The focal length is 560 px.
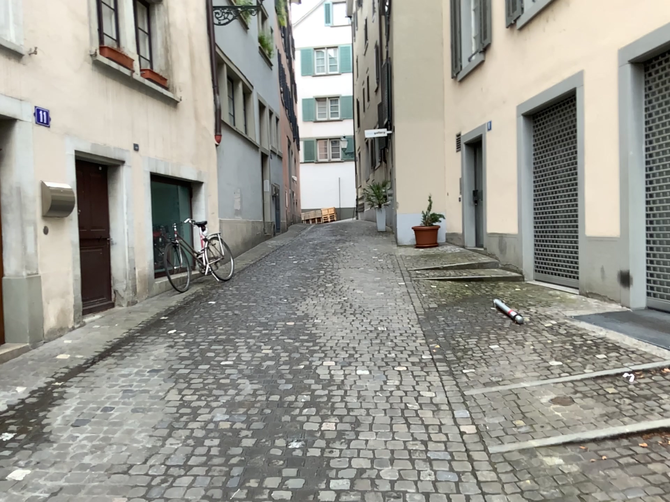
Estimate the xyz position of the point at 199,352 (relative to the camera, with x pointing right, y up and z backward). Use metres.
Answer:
(-1.11, -0.87, -4.72)

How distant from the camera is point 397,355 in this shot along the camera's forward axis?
4.53 metres

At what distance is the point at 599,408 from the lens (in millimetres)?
3293

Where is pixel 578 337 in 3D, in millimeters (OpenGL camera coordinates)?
(2080, -720, -4641)

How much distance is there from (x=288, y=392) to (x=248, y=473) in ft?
3.44

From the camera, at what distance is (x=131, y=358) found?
4617 mm

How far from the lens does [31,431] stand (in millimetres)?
3219

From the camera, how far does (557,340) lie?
4625mm

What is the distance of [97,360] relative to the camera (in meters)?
4.56

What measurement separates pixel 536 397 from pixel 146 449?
2352 mm

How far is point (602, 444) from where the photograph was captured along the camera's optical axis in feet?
9.51

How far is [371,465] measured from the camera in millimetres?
2812

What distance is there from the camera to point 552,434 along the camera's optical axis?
303cm

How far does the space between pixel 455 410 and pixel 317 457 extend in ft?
3.28

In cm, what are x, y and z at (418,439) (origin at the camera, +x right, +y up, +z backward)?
(50, -104, -308)
